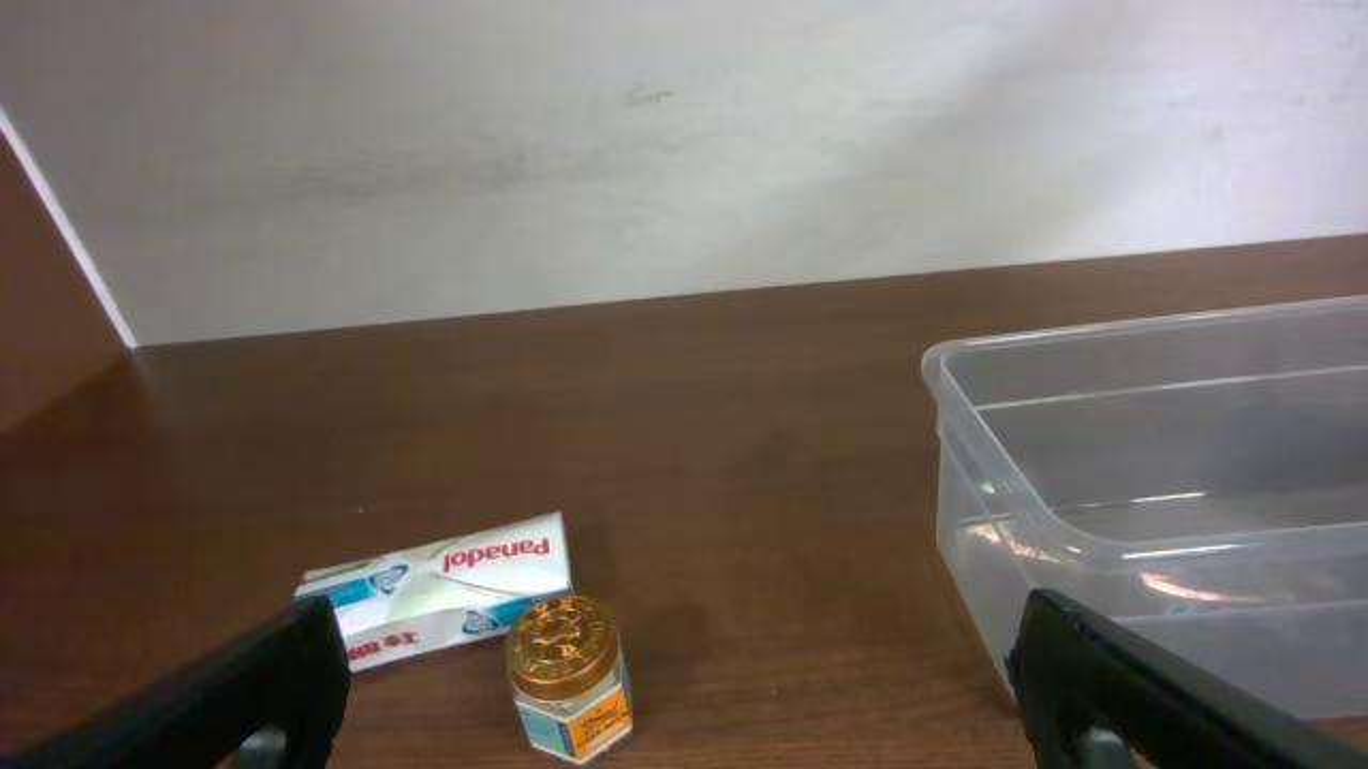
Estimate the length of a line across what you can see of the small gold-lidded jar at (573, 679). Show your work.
True size ≈ 4.0 cm
Opposite edges: (513, 692), (626, 668)
Apparent size = √((626 - 513)² + (692 - 668)²) = 116 px
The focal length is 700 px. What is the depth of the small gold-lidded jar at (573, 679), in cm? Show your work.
Distance = focal length · true size / apparent size = 700 · 4.0 / 116 = 24.1 cm
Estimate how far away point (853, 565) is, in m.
0.33
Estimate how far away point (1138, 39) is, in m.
0.53
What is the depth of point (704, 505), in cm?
37.8
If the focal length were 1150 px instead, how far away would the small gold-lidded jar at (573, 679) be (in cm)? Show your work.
Distance = focal length · true size / apparent size = 1150 · 4.0 / 116 = 39.7 cm
